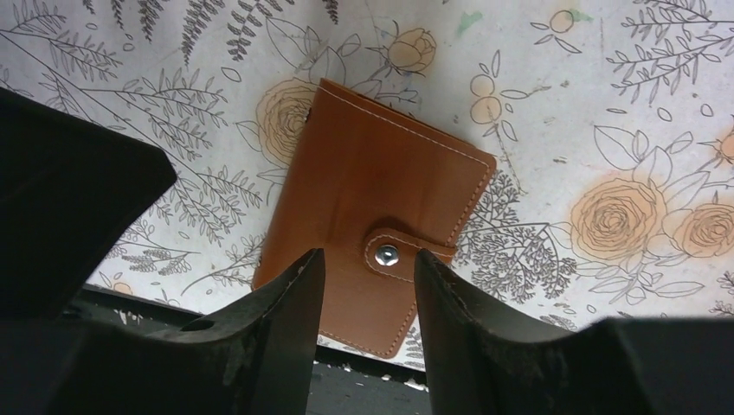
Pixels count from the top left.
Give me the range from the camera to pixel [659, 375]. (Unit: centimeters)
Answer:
About 3.0 cm from the camera.
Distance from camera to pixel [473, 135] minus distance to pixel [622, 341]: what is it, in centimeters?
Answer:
I'd say 12.8 cm.
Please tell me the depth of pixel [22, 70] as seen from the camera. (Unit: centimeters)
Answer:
Somewhere near 16.8 cm.
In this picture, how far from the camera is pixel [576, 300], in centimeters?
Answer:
About 18.2 cm.
